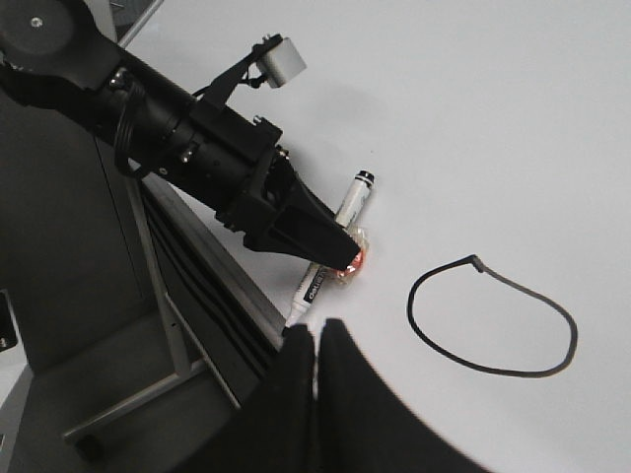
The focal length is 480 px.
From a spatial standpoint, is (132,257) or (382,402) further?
(132,257)

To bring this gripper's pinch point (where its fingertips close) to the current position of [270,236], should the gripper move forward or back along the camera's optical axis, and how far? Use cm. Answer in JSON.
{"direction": "forward", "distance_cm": 18.1}

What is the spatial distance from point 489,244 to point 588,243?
2.27 inches

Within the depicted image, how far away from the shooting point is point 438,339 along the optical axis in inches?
12.73

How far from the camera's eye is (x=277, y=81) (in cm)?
29.8

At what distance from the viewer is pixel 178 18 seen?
0.616m

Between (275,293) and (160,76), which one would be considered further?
(275,293)

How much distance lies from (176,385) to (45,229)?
21.00 inches

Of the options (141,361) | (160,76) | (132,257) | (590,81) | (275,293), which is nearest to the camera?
(160,76)

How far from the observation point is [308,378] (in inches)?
3.41

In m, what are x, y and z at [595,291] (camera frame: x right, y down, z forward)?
(0.164, 0.039, 0.289)

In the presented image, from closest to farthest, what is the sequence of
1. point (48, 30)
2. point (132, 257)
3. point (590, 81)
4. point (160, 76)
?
point (48, 30) < point (160, 76) < point (590, 81) < point (132, 257)

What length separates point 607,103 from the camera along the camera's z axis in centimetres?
32.2

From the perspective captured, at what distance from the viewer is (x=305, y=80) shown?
0.466 metres

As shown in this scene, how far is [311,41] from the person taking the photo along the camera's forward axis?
48.2cm

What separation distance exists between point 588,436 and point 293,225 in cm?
20.4

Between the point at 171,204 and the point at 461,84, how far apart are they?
0.299 meters

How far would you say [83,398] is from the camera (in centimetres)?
137.9

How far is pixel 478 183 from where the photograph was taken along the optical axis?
346 mm

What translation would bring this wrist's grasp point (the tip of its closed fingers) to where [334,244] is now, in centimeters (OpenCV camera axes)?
(0.9, -1.9, 20.3)

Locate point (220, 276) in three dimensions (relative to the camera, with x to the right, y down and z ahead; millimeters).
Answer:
(-87, 44, 424)

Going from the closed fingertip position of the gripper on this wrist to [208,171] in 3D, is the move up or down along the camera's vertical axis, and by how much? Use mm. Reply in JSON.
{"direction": "up", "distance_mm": 64}

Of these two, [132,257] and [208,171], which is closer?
[208,171]

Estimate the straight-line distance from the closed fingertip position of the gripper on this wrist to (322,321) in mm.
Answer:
253

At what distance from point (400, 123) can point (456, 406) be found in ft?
0.715

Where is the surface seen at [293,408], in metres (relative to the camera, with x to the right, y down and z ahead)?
(-0.004, 0.029, 0.077)

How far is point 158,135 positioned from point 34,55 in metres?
0.070
